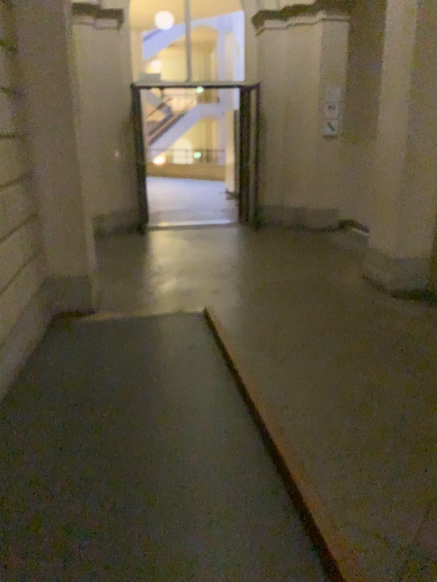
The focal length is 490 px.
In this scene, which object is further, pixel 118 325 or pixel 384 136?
pixel 384 136

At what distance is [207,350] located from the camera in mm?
3145

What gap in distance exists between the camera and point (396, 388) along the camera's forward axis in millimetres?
2873

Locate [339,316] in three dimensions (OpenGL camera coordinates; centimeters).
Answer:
(100, -26, -401)

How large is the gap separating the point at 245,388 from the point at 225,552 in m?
1.00

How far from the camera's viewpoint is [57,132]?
12.2ft

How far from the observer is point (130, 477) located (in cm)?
182

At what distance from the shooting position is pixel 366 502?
2.00m

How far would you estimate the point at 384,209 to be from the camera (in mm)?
4406

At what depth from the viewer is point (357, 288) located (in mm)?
4656

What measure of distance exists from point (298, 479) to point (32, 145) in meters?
3.13

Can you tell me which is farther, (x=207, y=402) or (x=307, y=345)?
(x=307, y=345)

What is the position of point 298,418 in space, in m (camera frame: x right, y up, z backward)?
(0.43, -0.71, -2.59)

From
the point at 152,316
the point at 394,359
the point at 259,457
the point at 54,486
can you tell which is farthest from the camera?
the point at 152,316

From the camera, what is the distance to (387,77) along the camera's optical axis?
13.7ft

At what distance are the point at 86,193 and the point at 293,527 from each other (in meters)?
3.61

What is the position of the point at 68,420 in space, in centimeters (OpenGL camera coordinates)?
(-70, -63, -228)

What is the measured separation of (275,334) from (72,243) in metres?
1.80

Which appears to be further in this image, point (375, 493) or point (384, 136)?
point (384, 136)

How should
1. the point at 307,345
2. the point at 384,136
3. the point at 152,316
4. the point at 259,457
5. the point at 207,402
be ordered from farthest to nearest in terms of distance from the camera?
the point at 384,136
the point at 152,316
the point at 307,345
the point at 207,402
the point at 259,457

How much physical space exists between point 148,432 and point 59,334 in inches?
64.9

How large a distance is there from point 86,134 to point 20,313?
7.29ft

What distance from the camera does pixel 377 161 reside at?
4410mm
